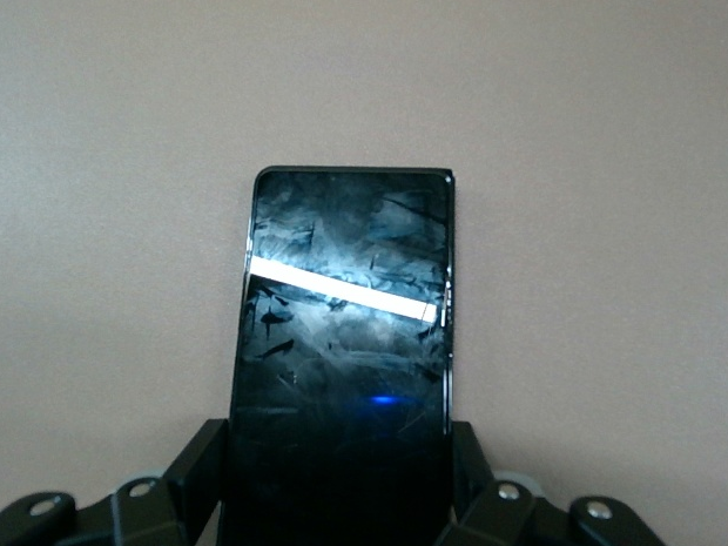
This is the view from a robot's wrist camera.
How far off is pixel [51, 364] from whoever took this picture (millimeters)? 169
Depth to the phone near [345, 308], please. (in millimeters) 150
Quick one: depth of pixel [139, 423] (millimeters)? 162
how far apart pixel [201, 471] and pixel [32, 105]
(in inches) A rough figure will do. 7
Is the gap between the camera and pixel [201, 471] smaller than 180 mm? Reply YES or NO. YES
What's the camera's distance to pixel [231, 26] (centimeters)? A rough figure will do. 19
